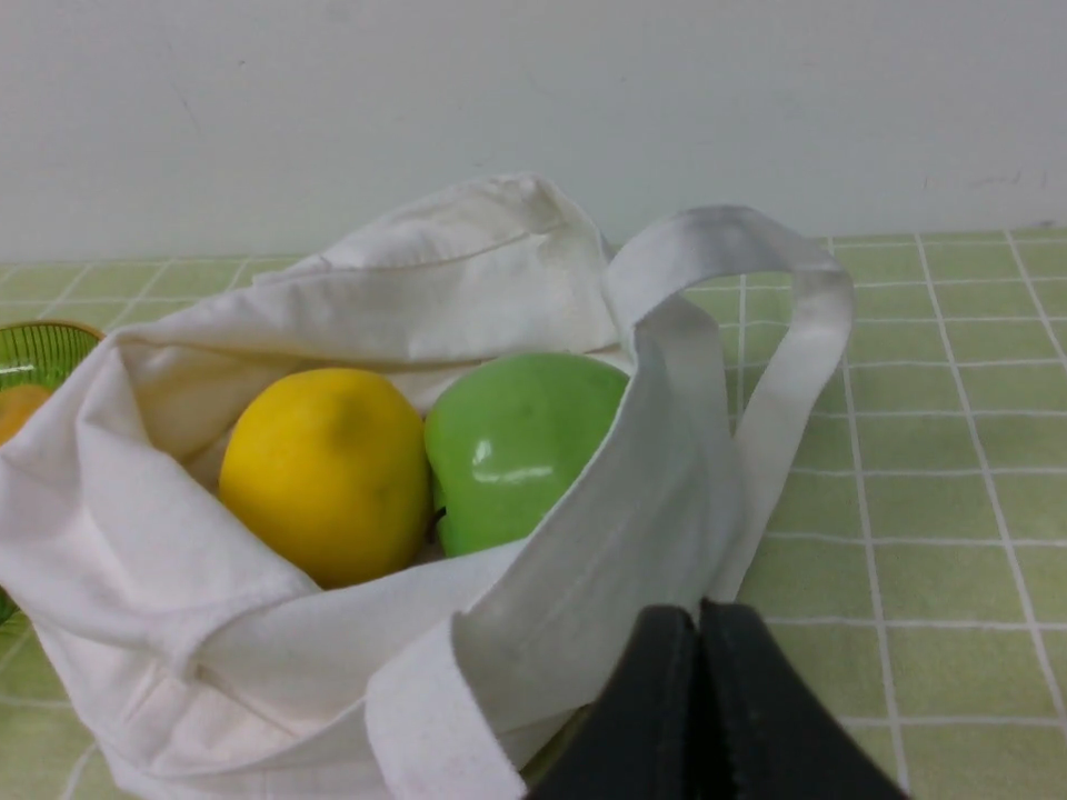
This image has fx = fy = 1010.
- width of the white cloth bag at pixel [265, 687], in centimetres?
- 27 cm
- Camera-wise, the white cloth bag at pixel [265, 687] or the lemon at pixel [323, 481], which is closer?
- the white cloth bag
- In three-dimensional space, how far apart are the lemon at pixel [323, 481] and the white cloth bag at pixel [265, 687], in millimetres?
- 64 mm
